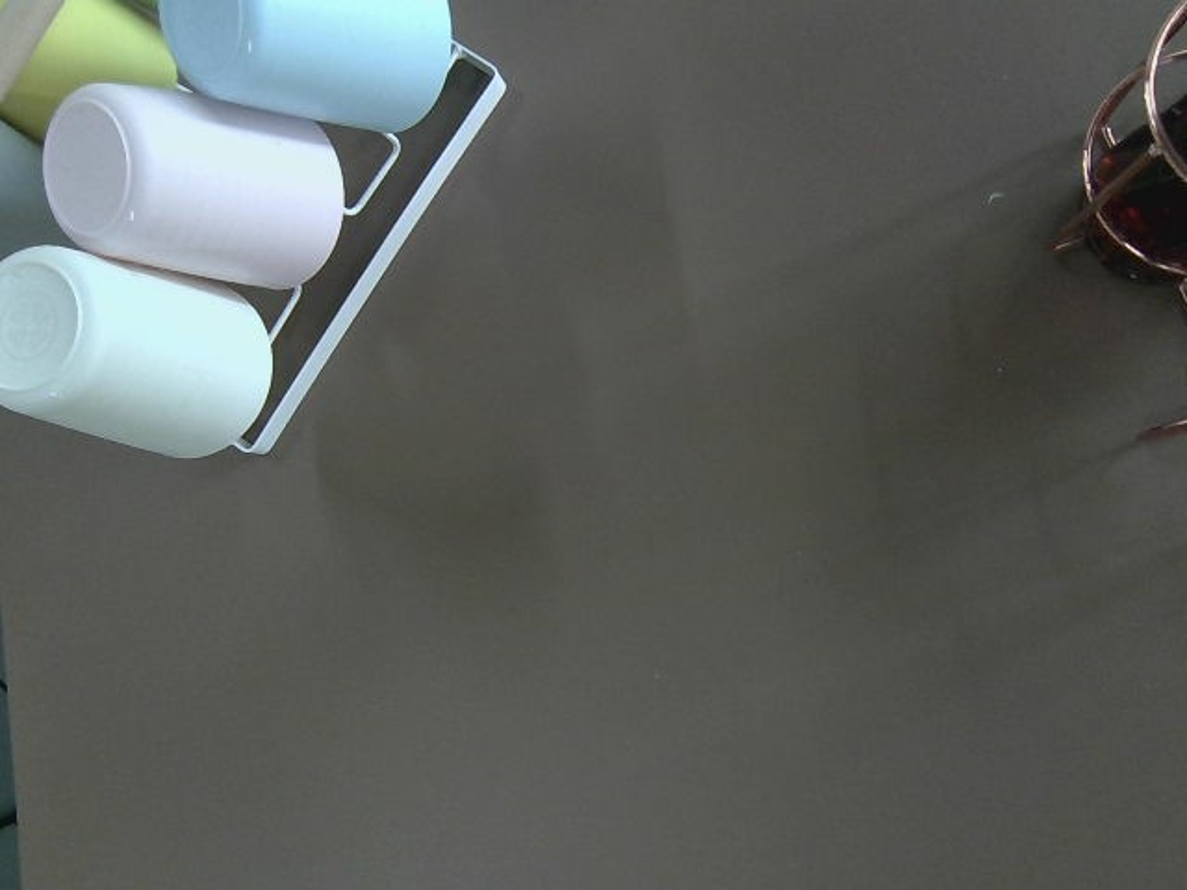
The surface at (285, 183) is 110 mm above the table.
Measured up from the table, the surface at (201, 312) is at 113 mm.
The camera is 400 mm above the table.
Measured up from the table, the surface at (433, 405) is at 0 mm.
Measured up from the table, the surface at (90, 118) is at 158 mm.
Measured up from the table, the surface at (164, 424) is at 116 mm.
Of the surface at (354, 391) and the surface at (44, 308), the surface at (44, 308) is higher.
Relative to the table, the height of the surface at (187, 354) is 121 mm.
